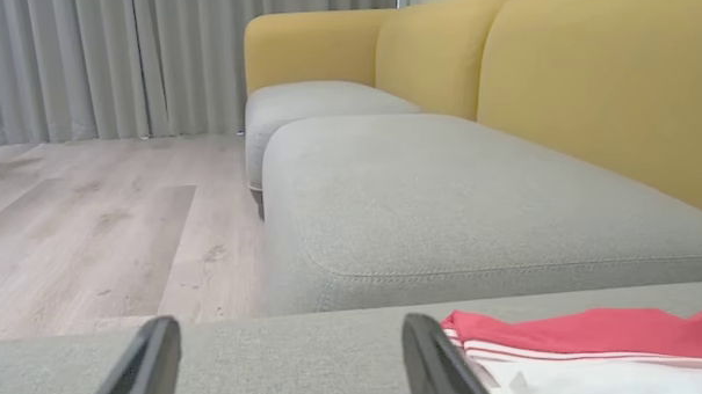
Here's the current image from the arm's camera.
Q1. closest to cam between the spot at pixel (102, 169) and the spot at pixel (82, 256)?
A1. the spot at pixel (82, 256)

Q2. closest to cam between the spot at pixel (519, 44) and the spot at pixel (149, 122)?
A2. the spot at pixel (519, 44)

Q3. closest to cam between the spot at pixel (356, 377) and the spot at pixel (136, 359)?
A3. the spot at pixel (136, 359)

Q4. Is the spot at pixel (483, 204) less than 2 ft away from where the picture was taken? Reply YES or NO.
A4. NO

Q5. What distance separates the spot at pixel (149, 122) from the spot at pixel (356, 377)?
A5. about 11.4 ft

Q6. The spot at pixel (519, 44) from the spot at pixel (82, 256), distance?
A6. about 4.1 ft

